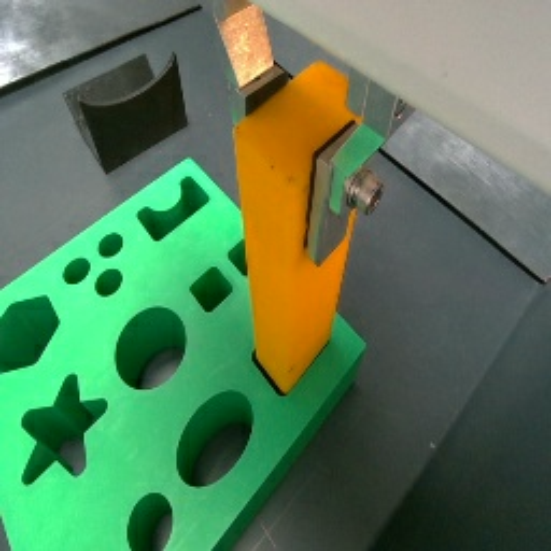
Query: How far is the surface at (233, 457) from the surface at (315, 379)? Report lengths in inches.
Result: 3 in
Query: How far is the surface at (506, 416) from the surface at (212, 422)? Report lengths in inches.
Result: 8 in
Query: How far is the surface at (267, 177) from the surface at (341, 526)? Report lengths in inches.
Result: 8 in
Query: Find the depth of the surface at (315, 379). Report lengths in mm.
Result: 239 mm
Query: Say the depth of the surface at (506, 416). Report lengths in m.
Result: 0.22 m
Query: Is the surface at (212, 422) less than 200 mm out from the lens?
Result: no
